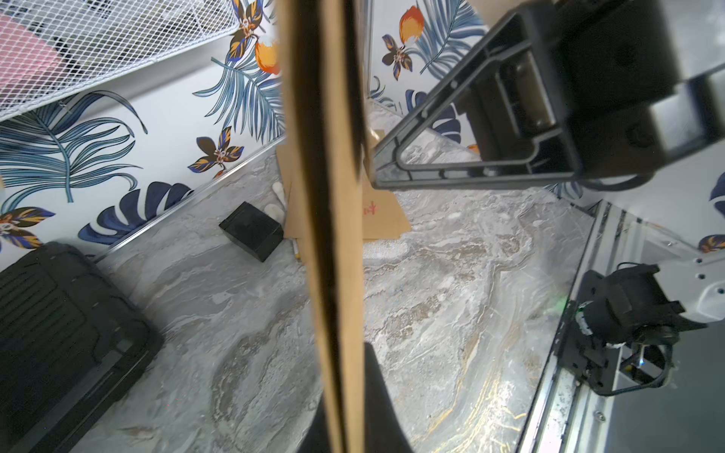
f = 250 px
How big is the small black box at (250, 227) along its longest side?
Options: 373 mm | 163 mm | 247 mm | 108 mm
108 mm
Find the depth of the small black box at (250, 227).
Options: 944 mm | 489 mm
489 mm
